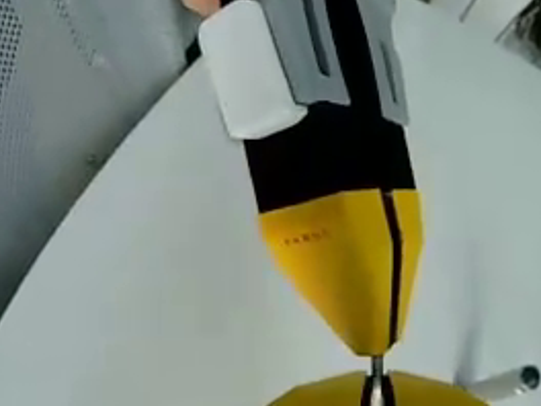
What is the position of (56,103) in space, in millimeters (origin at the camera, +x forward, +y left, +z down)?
(250, 140, -60)

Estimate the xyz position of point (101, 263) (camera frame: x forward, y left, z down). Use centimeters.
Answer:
(22.3, 9.3, 3.3)

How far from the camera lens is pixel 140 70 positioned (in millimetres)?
285

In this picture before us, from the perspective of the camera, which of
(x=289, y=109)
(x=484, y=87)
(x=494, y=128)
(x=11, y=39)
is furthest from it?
(x=484, y=87)

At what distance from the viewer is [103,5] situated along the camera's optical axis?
0.25 metres

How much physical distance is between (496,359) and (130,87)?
0.990ft

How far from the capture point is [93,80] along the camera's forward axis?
0.867 ft

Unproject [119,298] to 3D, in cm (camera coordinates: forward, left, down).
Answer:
(21.6, 8.0, 5.0)

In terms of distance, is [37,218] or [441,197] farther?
[441,197]

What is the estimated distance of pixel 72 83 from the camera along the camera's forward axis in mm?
255

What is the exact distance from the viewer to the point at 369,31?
0.13m

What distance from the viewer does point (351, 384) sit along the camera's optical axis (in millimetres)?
103

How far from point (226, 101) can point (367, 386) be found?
78mm

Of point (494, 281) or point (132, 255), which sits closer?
point (132, 255)

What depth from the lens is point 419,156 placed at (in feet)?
1.02

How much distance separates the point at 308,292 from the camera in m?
0.11

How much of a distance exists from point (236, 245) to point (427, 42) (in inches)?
11.85

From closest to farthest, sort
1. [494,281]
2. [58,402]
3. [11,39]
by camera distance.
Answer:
[58,402] < [11,39] < [494,281]

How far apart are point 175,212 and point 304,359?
0.11m

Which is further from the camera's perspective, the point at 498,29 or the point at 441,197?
the point at 498,29

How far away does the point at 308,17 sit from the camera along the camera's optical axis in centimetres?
10.2

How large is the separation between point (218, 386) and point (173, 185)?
11.9cm

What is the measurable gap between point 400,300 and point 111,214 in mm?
180
